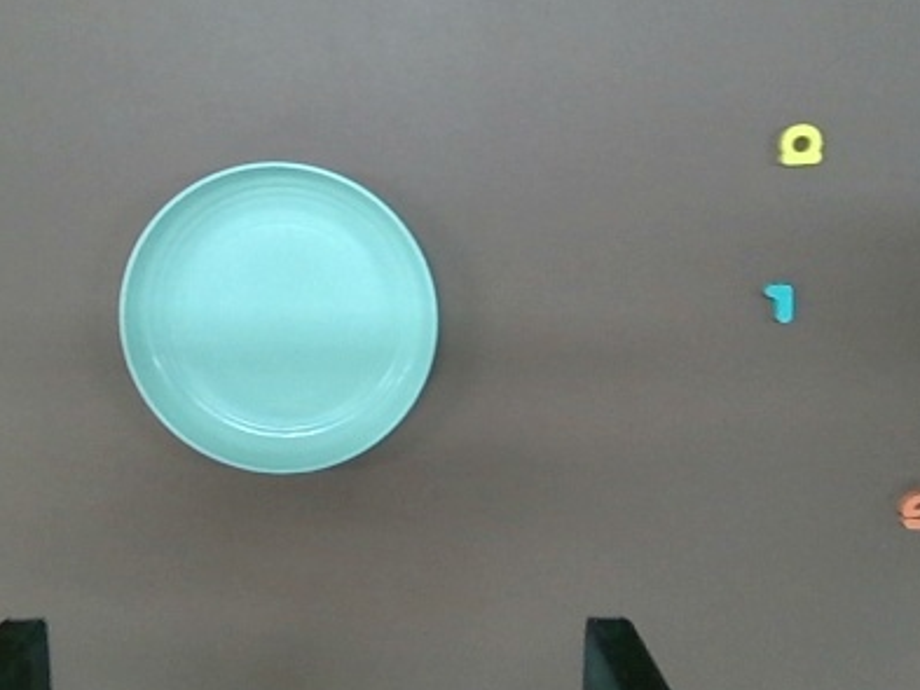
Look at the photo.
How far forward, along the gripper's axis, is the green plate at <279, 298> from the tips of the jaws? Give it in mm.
422
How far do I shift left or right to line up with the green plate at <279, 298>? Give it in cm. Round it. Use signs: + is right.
-5
